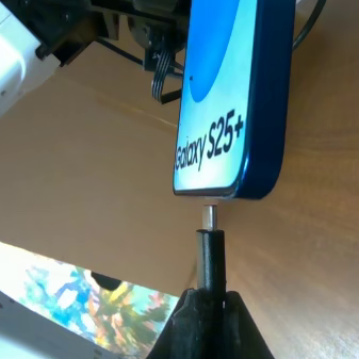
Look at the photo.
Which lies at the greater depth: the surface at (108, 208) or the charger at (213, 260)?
the surface at (108, 208)
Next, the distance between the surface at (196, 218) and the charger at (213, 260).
78.8cm
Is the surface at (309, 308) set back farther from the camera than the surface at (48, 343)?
yes
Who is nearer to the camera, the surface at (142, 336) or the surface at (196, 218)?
the surface at (196, 218)
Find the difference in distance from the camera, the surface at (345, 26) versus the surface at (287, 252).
7.9cm
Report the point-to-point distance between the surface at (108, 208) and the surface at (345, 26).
62.5cm
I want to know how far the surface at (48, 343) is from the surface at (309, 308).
28.1cm
